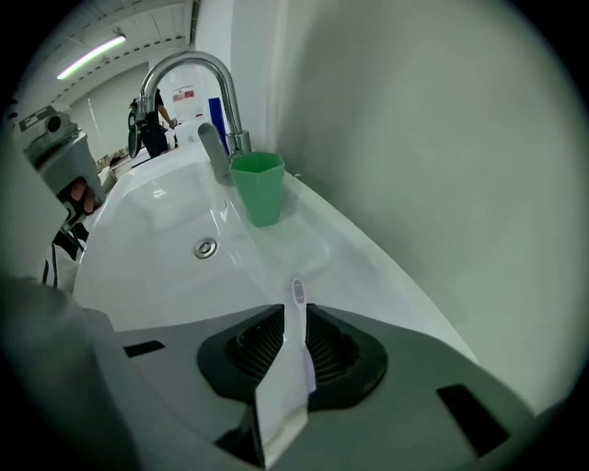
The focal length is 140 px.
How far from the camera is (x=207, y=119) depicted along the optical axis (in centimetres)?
89.3

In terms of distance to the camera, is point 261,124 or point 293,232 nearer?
point 293,232

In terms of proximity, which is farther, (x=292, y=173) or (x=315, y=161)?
(x=292, y=173)

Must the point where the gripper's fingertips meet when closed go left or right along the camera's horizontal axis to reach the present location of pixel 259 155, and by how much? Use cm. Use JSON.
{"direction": "left", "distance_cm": 4.1}

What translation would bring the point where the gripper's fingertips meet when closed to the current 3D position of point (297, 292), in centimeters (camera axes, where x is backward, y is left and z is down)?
(-6.5, -1.0, 2.1)

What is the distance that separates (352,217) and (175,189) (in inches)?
23.40

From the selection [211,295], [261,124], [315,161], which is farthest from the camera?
[261,124]

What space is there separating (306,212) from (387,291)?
0.497 feet

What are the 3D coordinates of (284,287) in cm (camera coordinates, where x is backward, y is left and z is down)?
(-17.6, 1.3, 6.9)

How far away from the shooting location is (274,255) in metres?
0.192

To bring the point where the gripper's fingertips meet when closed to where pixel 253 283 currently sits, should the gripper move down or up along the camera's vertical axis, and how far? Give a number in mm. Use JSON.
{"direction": "down", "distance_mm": 50}

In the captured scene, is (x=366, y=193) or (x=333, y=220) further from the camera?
(x=366, y=193)

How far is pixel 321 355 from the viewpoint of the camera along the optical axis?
0.082 meters

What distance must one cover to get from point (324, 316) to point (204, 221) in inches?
17.53

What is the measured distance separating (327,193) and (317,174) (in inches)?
2.41

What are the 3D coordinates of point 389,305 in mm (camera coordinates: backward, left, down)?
(-137, -113, 84)

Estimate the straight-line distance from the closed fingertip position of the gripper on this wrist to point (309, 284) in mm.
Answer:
76

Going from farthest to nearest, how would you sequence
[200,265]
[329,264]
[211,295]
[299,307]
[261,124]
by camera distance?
[261,124], [200,265], [211,295], [329,264], [299,307]

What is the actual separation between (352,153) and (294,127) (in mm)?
226

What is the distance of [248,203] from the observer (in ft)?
0.594

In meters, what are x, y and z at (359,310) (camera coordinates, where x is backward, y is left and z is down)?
(-0.156, -0.082, 0.096)

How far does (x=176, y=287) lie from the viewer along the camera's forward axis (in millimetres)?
267

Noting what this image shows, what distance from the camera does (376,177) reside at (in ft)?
0.768

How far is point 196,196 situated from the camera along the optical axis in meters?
0.430

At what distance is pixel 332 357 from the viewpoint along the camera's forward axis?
0.233 ft

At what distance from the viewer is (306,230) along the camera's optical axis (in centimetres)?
21.1

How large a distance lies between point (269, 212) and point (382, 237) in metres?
0.241
